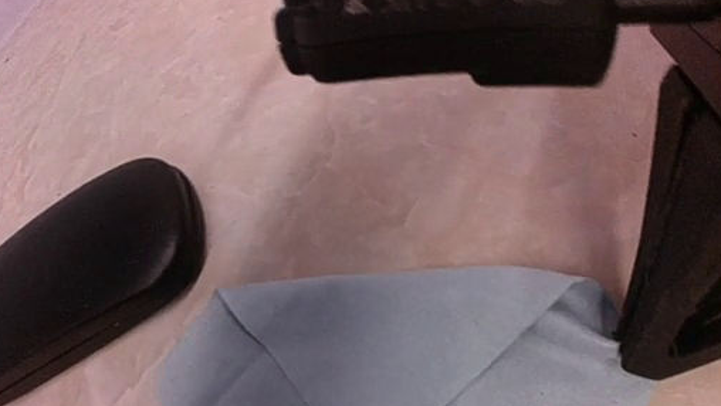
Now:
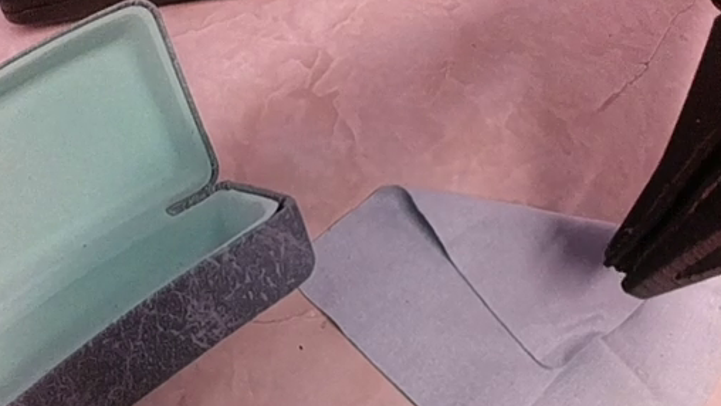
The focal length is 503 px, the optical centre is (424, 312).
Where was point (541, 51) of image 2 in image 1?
[543, 236]
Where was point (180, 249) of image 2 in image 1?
out of view
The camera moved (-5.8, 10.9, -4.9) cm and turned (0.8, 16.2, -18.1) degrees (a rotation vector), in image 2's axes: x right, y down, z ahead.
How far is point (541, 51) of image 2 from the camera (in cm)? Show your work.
Match in image 1: (543, 236)
Lens distortion: too large to triangulate
Estimated depth ≈ 21.6 cm
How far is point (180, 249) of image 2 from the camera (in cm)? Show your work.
Match in image 1: out of view, so can't triangulate
Estimated depth ≈ 13.3 cm
